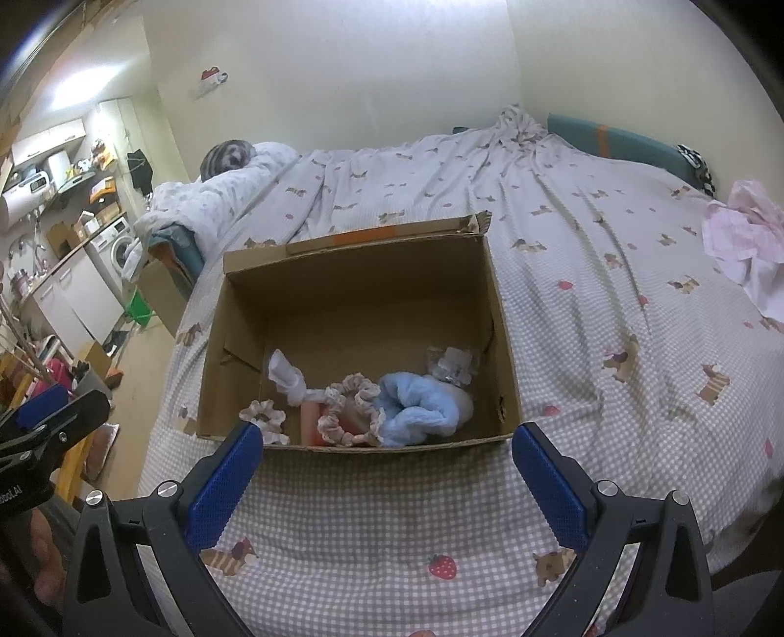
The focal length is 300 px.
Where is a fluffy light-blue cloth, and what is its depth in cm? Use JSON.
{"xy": [420, 405], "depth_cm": 26.2}
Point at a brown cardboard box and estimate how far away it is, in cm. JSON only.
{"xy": [363, 302], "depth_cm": 36.5}
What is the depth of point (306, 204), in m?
0.82
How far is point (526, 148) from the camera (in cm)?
108.8
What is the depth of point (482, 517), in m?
0.21
